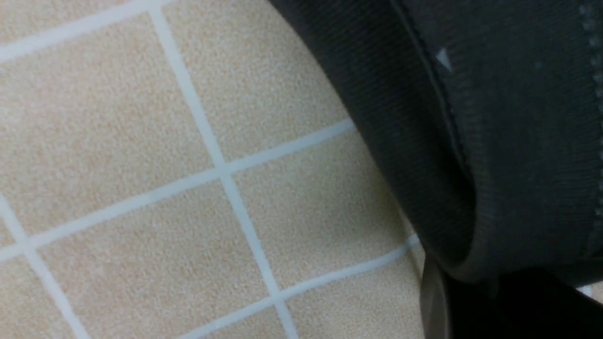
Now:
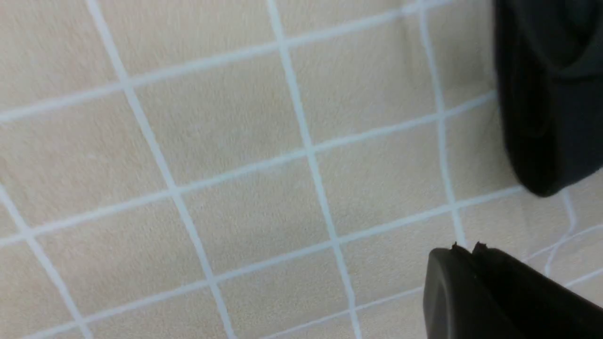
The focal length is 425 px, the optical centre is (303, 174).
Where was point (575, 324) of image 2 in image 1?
on the gripper
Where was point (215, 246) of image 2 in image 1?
out of view
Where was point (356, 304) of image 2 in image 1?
out of view
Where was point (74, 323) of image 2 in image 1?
out of view
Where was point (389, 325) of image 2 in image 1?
out of view
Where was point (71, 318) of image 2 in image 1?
out of view
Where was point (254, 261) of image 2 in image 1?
out of view
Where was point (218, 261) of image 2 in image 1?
out of view
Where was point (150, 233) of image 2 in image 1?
out of view
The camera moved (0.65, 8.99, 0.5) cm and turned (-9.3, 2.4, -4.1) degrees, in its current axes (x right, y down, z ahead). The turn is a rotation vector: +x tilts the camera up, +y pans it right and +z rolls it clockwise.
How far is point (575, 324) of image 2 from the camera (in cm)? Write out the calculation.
Same point in image 1: it moves with the camera, so can't triangulate
Depth by eye ≈ 7.9 cm
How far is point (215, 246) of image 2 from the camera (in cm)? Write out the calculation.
Same point in image 1: out of view, so can't triangulate
Depth by eye ≈ 15.9 cm
